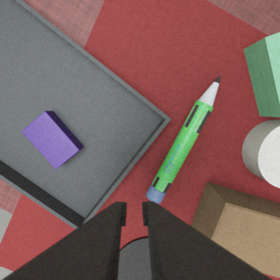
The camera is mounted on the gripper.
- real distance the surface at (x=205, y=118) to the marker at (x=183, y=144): 30 mm
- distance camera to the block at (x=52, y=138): 171 mm
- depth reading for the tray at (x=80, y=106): 183 mm
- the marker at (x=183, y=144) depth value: 176 mm
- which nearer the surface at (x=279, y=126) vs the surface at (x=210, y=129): the surface at (x=279, y=126)
